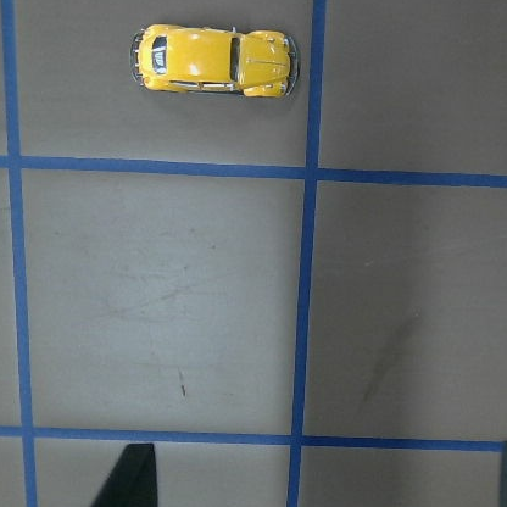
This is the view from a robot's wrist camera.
does the car located at column 180, row 59 fall within 0.2 meters of gripper tips
[A] Yes
[B] No
Answer: B
